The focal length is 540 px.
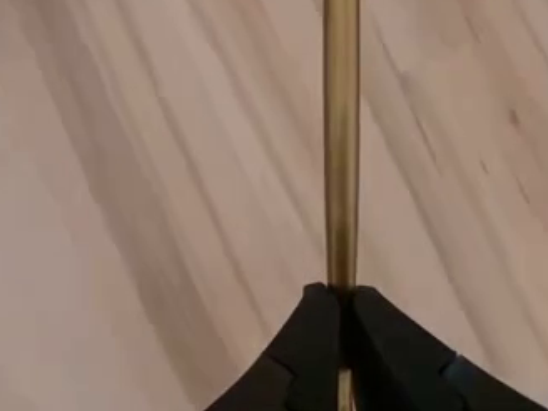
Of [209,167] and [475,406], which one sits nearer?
[475,406]

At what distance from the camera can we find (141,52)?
0.284m

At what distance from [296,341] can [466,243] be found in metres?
0.220

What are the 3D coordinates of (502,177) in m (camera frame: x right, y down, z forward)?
(0.120, -0.014, 0.278)

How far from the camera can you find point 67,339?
0.277 meters

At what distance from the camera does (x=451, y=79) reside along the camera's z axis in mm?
281

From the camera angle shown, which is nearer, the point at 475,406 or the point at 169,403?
the point at 475,406

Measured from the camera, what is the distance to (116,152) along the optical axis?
0.282m

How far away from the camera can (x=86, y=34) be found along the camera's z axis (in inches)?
11.23

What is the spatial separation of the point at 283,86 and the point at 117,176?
97 mm

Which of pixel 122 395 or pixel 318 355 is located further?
pixel 122 395

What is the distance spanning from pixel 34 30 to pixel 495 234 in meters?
0.262

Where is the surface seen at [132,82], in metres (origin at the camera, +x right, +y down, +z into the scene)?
(-0.073, -0.063, 0.283)

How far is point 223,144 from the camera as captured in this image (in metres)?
0.281

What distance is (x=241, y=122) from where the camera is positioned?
281 millimetres

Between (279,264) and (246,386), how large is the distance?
21.2 centimetres

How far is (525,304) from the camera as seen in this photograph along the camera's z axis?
0.274 meters
